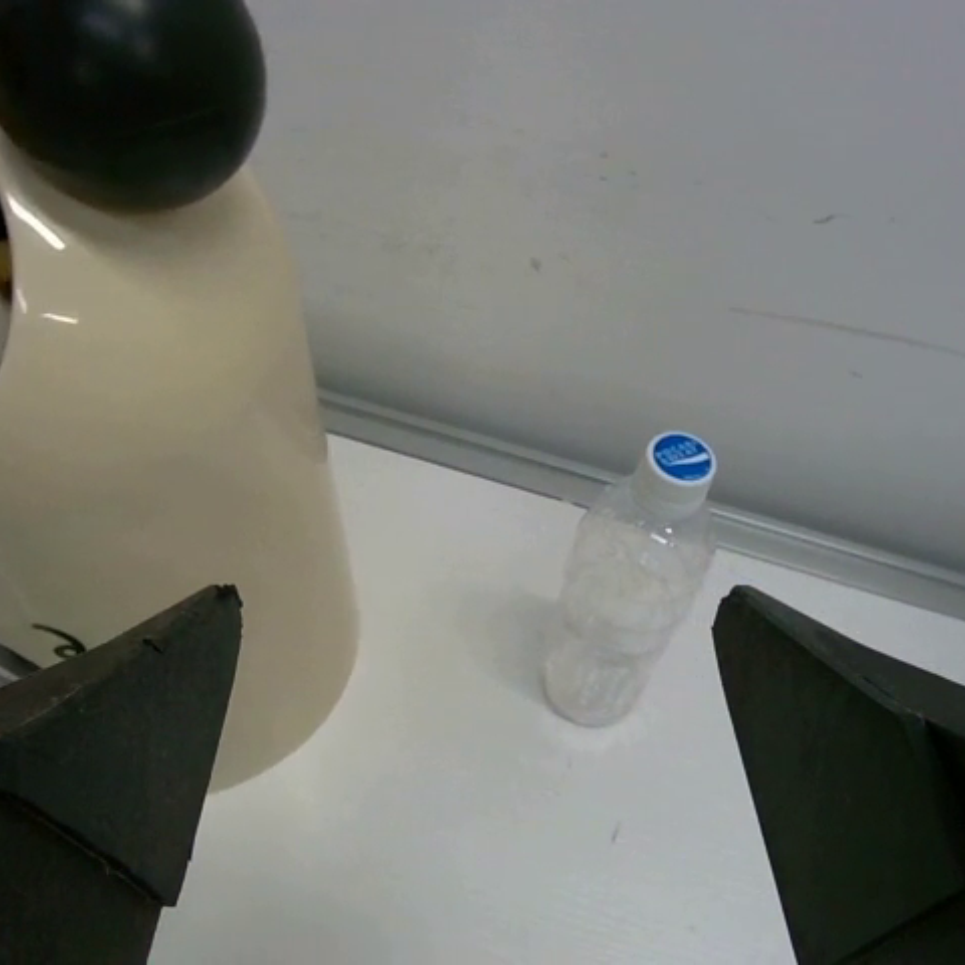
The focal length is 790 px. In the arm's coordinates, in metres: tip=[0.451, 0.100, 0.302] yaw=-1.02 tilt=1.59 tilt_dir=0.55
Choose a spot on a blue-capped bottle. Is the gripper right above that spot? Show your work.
Blue-capped bottle: at (632, 594)
Spot straight below the gripper: below the picture
Offset right in the picture ≈ 0.075 m
Offset up in the picture ≈ 0.123 m
Picture right, in the arm's axes = (cos(yaw), sin(yaw)) = (cos(-1.02), sin(-1.02)) = (0.523, -0.852)
Picture up, in the arm's axes = (-sin(yaw), cos(yaw)) = (0.852, 0.523)
Move = offset right × picture right + offset up × picture up = 0.075 × (0.523, -0.852) + 0.123 × (0.852, 0.523) = (0.144, 0.000) m
Target = tip + move = (0.451, 0.100) + (0.144, 0.000) = (0.595, 0.100) m
Distance to move = √(0.144² + 0.000²) = 0.144 m
Lined up (within 0.02 m)? 0.144 ≥ 0.02, so no
